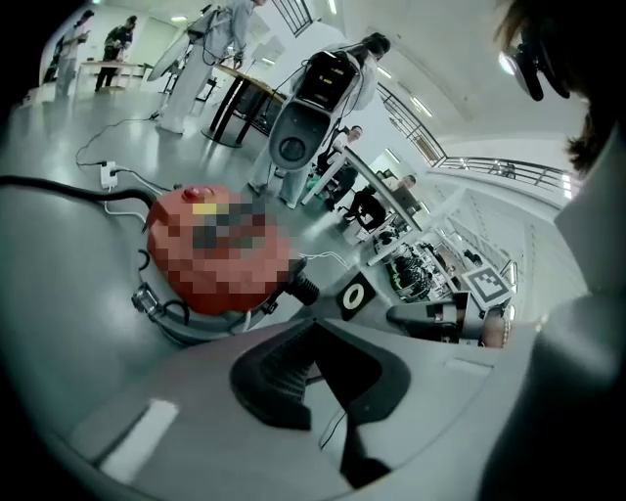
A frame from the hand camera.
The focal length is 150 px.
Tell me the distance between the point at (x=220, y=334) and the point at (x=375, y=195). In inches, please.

About 98.0 in

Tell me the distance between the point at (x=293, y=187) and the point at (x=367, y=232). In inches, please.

About 38.3 in

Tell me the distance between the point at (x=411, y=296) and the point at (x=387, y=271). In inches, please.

About 21.2 in

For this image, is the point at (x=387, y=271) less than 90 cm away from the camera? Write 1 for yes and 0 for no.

0

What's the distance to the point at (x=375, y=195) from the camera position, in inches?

About 85.4 in

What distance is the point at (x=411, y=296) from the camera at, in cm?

About 184.1 cm

